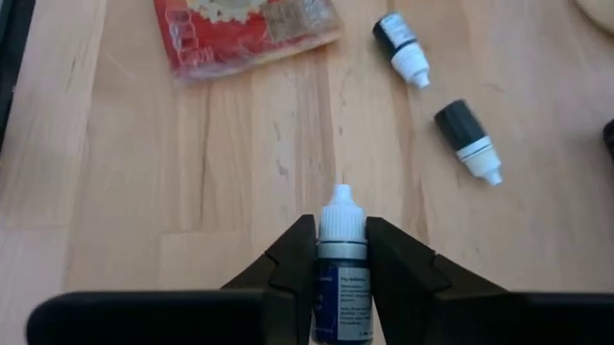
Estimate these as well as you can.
What depth would a depth sensor at the camera report for the white cap near (342, 219)? 9.2 cm
What's the grasp width for the white cap near (342, 219)? 1.3 cm
